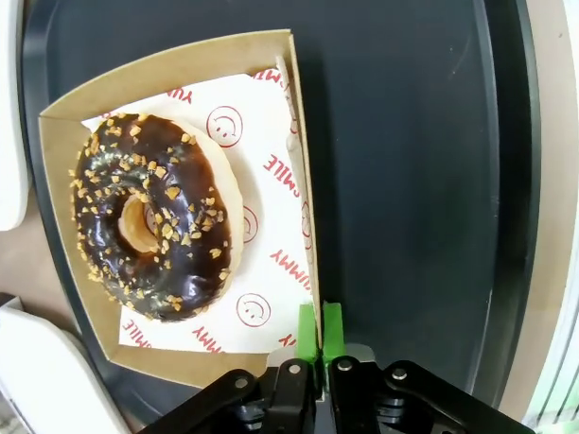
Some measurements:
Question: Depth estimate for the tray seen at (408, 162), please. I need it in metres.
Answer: about 0.131 m

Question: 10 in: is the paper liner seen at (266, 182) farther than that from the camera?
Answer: no

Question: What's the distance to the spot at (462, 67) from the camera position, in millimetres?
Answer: about 114 mm

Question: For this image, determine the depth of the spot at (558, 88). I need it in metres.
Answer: about 0.102 m

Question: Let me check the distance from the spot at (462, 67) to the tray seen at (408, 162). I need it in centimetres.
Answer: about 4.5 cm

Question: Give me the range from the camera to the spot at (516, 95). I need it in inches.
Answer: about 4.2 in

